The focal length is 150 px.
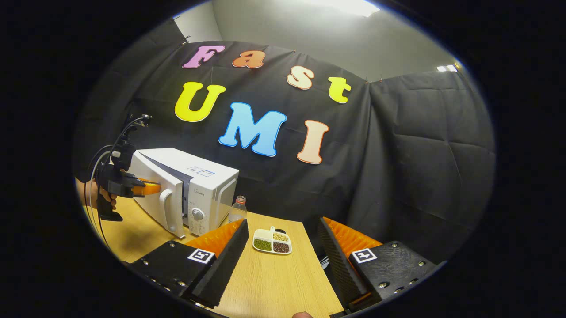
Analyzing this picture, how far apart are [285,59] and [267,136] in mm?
705

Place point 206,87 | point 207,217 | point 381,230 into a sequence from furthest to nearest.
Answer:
point 206,87 > point 381,230 > point 207,217

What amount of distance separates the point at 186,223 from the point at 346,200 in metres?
0.893

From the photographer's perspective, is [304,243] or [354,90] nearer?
[304,243]

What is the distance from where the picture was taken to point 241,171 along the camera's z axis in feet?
2.686

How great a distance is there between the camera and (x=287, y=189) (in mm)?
842

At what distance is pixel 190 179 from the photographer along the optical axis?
1.192 ft

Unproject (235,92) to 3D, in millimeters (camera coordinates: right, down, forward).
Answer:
(-312, -508, 773)

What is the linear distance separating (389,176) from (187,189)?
85.9 centimetres

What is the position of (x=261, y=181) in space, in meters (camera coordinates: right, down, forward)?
(-0.131, 0.132, 0.831)

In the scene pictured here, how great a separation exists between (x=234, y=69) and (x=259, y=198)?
1026 millimetres

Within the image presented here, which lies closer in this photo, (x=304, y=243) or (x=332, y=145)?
(x=304, y=243)

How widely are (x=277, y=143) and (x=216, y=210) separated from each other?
0.543 metres

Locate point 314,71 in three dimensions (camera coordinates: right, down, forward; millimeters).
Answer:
(222, -745, 816)

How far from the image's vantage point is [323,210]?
853 mm

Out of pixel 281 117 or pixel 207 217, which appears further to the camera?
pixel 281 117

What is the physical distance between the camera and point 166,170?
35.2 centimetres

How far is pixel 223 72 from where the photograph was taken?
0.744 m

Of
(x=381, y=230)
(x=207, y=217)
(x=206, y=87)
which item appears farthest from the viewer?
(x=206, y=87)

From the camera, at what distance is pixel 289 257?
1.421ft

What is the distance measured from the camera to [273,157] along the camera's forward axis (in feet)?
2.713

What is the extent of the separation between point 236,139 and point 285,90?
1.549 ft

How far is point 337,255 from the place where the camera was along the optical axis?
0.076 m
